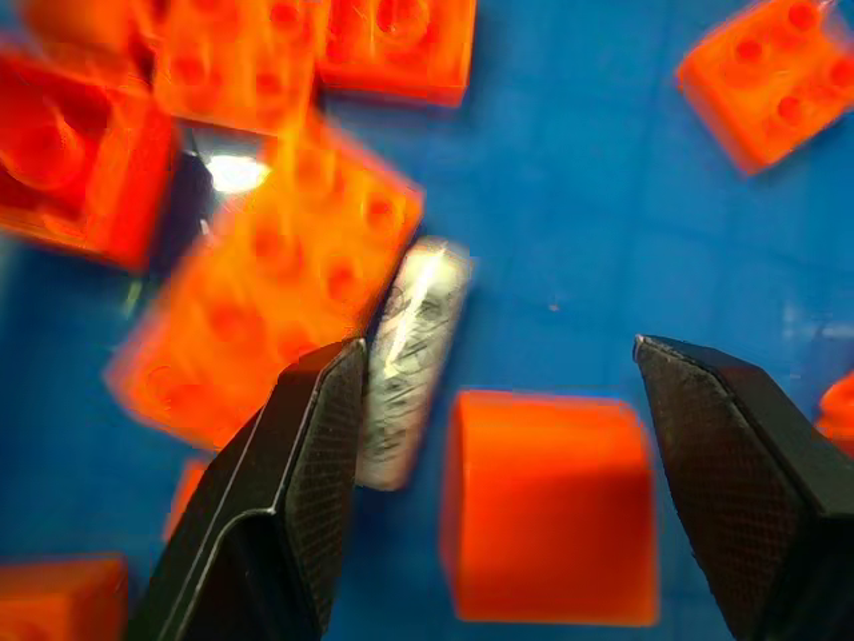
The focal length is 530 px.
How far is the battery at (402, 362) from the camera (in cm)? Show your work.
Real size ≈ 1.5 cm
Opposite edges: (369, 352), (439, 374)
Size in pixels = √((439 - 369)² + (374 - 352)²) = 73 px
Distance from the camera = focal length · real size / size in pixels = 530 · 1.5 / 73 = 10.9 cm
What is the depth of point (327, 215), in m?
0.101
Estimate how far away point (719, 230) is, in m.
0.125
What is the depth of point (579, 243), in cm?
12.0
